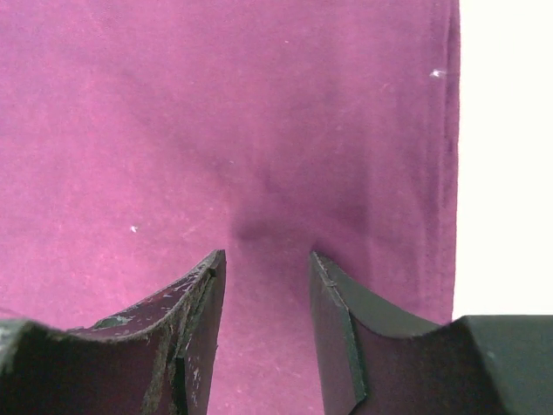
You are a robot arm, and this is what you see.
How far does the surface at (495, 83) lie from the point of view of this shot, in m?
About 0.127m

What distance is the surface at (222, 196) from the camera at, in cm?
About 15.5cm

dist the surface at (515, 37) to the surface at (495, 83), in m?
About 0.017m

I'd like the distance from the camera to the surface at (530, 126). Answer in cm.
About 12.5cm

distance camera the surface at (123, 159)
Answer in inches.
About 6.5in

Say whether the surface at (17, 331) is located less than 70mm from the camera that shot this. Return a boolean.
True

